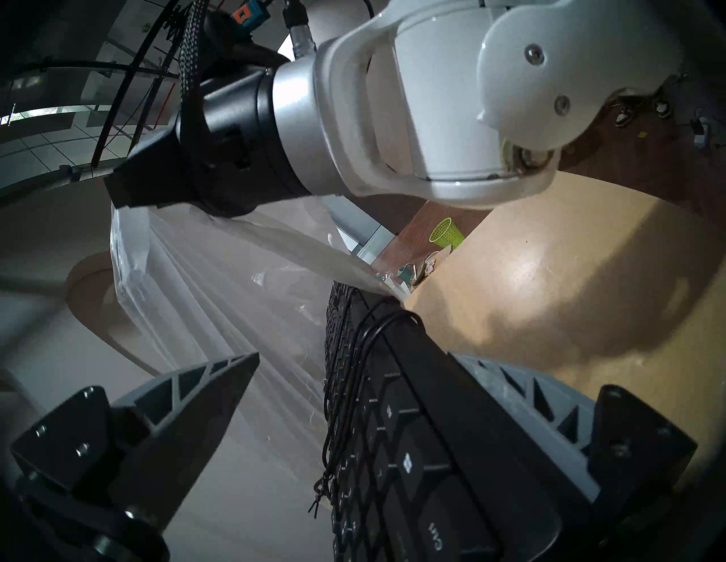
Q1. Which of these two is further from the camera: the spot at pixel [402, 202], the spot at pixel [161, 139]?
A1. the spot at pixel [402, 202]

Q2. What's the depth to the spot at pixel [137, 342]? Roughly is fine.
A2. 1567 millimeters

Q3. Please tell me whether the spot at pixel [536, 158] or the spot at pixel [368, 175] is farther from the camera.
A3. the spot at pixel [368, 175]

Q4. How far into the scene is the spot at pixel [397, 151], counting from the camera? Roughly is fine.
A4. 130 millimeters

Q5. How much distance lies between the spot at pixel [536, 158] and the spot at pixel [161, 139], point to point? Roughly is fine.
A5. 173 millimeters

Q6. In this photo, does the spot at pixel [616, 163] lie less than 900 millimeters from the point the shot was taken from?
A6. no

